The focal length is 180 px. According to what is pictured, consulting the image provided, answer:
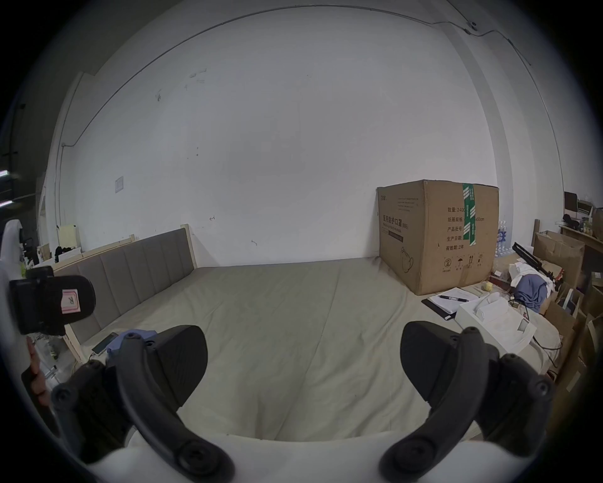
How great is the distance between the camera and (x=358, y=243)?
125.3 centimetres

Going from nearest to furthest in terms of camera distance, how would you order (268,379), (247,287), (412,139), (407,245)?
(268,379), (407,245), (247,287), (412,139)

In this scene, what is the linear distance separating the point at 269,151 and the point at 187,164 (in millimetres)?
726

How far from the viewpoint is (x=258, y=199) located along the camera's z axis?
124.5 cm

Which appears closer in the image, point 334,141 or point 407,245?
point 407,245

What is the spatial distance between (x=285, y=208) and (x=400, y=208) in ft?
2.490

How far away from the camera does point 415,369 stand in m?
0.062

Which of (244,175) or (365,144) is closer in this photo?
(365,144)

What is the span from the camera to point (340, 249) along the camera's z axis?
4.176 feet

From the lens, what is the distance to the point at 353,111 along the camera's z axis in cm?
103.9

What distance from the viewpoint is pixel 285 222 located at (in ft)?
4.152

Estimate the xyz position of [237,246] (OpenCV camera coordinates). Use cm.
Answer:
(-49.1, 3.2, 133.1)

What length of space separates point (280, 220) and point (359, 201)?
57.9 cm

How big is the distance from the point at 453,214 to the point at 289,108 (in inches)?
48.48

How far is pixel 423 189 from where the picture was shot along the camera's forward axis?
57.7 cm

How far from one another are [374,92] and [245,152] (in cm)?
110.6

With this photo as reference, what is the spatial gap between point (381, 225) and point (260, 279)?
0.875 metres

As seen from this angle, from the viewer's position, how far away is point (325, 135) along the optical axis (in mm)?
1106

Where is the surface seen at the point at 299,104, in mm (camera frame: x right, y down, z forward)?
(-14, -1001, 1062)

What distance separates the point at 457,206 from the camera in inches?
22.03

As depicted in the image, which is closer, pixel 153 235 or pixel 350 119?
pixel 350 119

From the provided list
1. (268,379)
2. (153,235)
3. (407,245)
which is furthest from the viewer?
(153,235)

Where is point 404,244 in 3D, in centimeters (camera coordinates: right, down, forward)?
(52.2, 1.3, 80.8)
